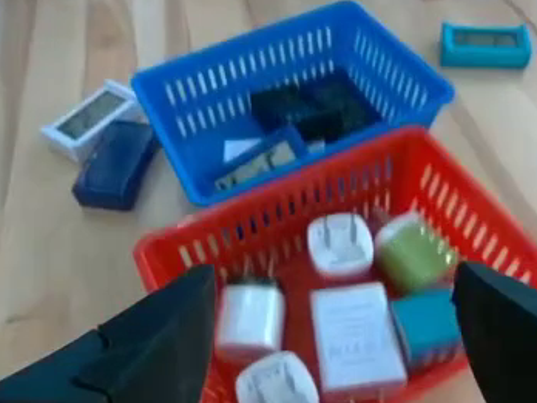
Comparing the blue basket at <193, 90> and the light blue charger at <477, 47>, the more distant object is the light blue charger.
